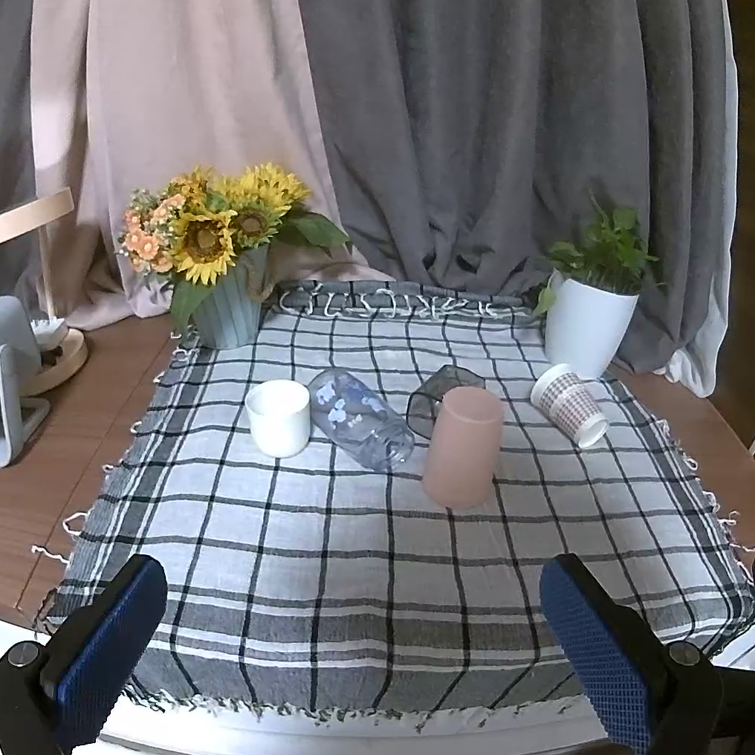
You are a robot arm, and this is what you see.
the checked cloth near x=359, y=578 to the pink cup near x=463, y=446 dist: 149 millimeters
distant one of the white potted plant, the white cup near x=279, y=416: the white potted plant
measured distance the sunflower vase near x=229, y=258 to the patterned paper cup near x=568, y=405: 445 millimeters
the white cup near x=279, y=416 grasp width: 63 millimeters
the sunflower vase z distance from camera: 506 millimeters
